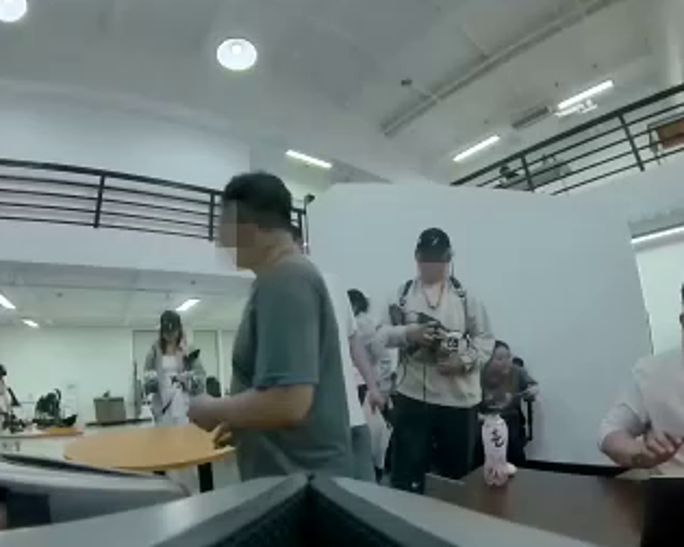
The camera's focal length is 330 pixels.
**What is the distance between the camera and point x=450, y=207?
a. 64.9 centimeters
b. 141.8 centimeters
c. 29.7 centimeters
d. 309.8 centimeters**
d.

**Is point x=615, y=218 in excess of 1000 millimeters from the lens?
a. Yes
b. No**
a.

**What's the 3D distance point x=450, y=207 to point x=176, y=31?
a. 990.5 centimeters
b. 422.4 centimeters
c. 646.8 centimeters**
b.

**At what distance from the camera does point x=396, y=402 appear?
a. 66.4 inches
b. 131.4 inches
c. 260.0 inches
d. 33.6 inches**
a.

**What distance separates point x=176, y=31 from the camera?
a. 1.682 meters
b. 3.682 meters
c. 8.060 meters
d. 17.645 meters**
b.

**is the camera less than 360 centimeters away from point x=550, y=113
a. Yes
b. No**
b.

